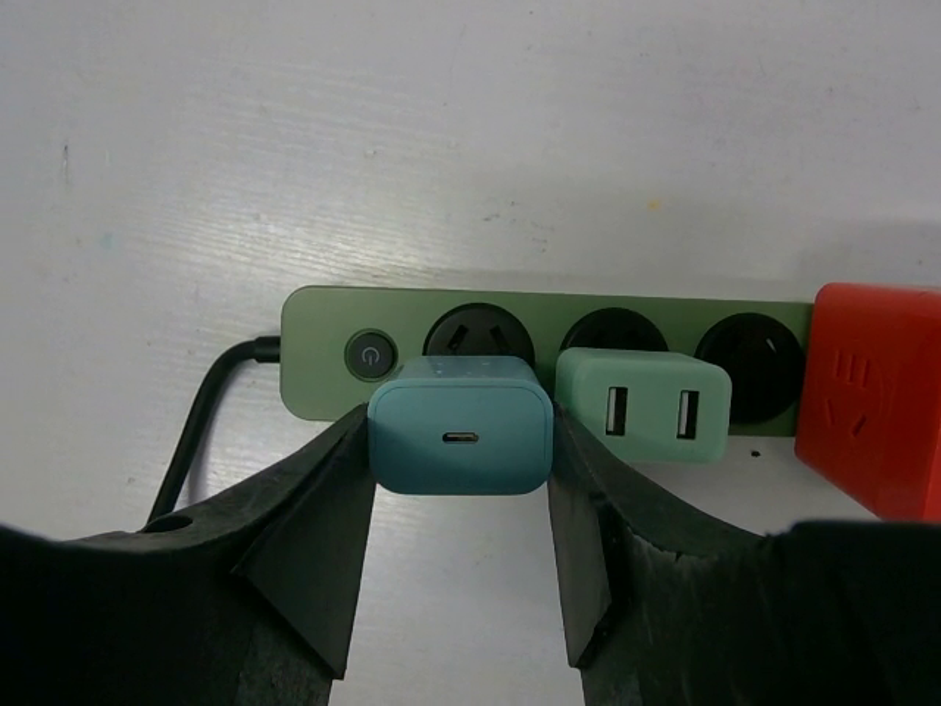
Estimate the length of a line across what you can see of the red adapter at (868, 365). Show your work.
True span ≈ 6.1 cm
Endpoints: (868, 286), (868, 506)
Apparent span = 506 − 286 = 220 px
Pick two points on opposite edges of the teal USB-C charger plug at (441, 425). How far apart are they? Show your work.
True span ≈ 4.2 cm
Endpoints: (368, 425), (552, 425)
Apparent span = 552 − 368 = 184 px
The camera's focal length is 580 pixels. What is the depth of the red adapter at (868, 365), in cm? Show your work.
Depth = focal length × true span ÷ apparent span = 580 × 6.1 ÷ 220 = 16.1 cm
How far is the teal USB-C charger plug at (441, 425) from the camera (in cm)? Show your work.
Depth = focal length × true span ÷ apparent span = 580 × 4.2 ÷ 184 = 13.2 cm
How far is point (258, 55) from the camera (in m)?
0.212
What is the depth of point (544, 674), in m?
0.224
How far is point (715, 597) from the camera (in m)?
0.046
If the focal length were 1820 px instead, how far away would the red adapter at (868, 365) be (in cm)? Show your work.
Depth = focal length × true span ÷ apparent span = 1820 × 6.1 ÷ 220 = 50.5 cm
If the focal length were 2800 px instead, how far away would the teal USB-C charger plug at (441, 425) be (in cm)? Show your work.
Depth = focal length × true span ÷ apparent span = 2800 × 4.2 ÷ 184 = 63.9 cm
